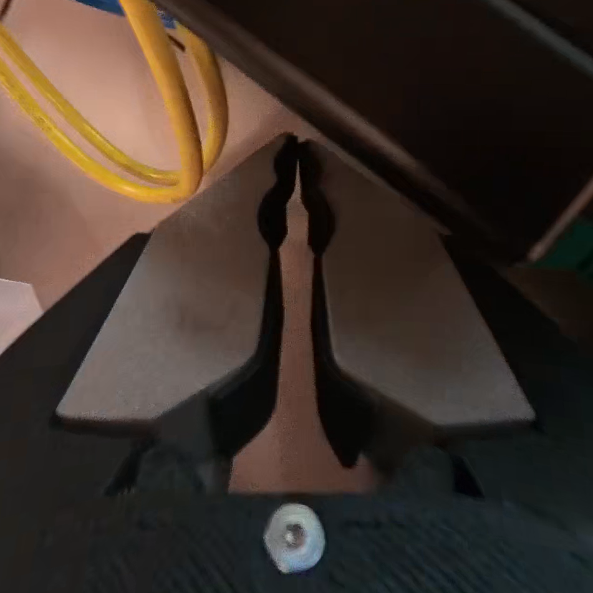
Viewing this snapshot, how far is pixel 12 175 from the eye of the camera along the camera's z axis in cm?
32.1

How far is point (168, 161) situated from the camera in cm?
22.3

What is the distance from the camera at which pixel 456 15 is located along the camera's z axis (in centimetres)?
6.3

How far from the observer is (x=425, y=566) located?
0.179 feet

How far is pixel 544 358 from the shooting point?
0.07m

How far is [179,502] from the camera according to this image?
58mm

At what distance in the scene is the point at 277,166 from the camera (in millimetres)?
113

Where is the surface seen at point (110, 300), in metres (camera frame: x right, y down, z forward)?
(-0.030, -0.001, 0.084)

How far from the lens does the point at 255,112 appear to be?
191mm

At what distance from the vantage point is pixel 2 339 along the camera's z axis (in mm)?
239
